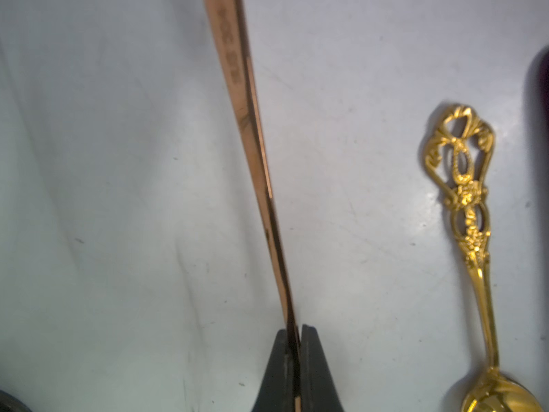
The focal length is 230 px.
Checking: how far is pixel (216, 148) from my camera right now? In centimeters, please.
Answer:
8.1
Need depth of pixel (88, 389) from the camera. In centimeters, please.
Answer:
14.1
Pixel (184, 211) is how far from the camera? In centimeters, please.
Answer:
9.1
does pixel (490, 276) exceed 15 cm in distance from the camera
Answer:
No.
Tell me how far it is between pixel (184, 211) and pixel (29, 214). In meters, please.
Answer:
0.065
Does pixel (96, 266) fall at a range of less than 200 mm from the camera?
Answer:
Yes.
